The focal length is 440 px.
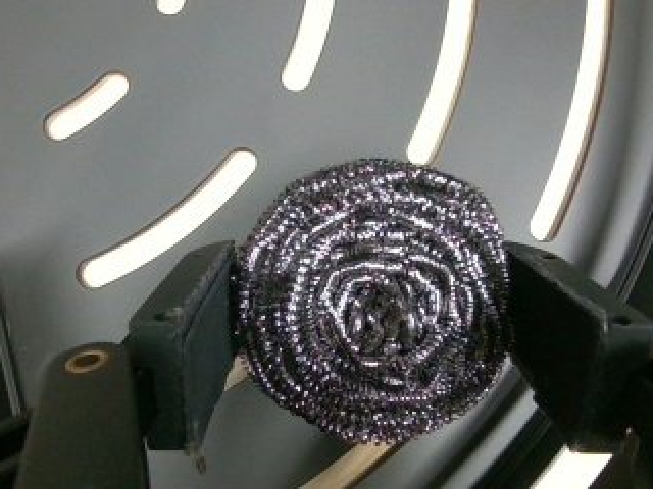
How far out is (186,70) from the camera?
0.122 m

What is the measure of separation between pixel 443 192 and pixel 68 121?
104mm

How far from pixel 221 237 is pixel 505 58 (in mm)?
95

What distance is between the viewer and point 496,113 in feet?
0.412

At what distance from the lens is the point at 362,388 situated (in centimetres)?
6.9

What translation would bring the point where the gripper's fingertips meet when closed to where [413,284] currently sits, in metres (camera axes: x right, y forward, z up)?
(0.003, -0.044, 0.001)

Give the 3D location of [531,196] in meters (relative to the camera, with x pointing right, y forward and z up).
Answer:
(0.058, 0.125, 0.014)

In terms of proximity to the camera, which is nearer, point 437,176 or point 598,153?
point 437,176

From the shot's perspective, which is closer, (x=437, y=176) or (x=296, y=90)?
(x=437, y=176)

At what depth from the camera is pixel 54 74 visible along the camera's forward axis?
0.120 meters

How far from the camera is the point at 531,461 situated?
0.120m

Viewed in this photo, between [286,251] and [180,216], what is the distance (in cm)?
6.0

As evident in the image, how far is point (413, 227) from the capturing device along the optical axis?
0.071 m

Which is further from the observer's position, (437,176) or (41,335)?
(41,335)

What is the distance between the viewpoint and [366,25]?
0.125 metres

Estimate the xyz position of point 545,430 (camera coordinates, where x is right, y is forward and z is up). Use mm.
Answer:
(60, 121, -51)

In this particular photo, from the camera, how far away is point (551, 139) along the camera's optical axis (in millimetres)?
126

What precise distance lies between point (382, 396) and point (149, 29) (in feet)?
0.375

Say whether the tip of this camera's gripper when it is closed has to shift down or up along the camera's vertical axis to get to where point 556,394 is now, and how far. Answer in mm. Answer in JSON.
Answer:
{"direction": "down", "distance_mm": 18}

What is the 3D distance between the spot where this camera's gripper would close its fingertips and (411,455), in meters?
0.052

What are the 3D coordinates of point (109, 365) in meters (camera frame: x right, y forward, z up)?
(-0.031, 0.063, -0.017)

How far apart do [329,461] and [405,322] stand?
0.228 feet

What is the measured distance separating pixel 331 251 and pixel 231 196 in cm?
5.9

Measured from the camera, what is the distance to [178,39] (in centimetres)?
12.2

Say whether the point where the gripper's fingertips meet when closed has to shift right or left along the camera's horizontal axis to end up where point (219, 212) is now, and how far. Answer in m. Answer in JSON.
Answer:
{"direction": "left", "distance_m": 0.039}
